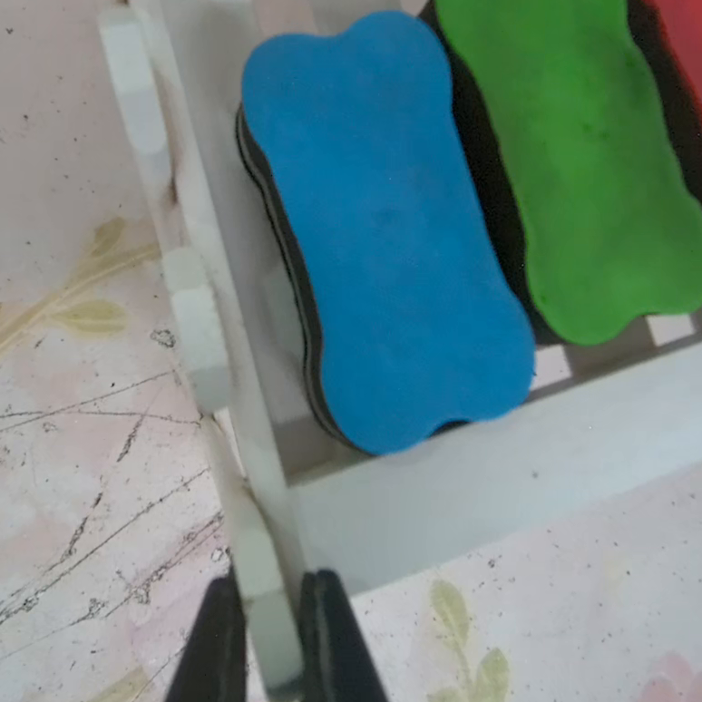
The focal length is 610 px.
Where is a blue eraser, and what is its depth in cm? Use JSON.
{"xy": [414, 317], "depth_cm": 10.1}
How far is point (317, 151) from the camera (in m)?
0.10
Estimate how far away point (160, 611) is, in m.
0.23
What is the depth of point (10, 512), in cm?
23.1
